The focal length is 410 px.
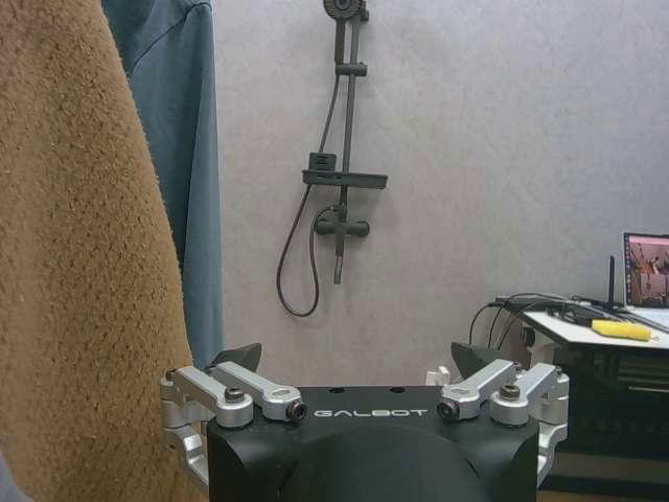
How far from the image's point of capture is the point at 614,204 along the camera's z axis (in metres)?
1.43

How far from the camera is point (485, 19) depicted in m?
1.37

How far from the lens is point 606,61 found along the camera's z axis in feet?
4.50

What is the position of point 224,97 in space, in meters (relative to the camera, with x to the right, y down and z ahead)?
(-0.391, -0.556, 1.429)

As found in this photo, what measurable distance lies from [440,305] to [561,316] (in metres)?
0.42

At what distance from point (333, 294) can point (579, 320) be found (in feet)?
2.54

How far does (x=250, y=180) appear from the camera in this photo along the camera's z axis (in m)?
1.46

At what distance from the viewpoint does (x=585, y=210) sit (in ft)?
4.70

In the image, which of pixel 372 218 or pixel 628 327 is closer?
pixel 628 327

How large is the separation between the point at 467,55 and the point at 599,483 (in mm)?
1501

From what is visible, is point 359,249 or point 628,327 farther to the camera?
point 359,249

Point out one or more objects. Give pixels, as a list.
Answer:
- fuzzy plain brown cloth [73,263]

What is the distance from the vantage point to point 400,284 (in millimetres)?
1482

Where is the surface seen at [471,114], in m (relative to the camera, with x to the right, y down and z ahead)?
(0.465, -0.491, 1.408)

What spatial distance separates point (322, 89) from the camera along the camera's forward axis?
55.76 inches

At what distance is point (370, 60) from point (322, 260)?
711 mm

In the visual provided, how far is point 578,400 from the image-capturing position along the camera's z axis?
49.84 inches
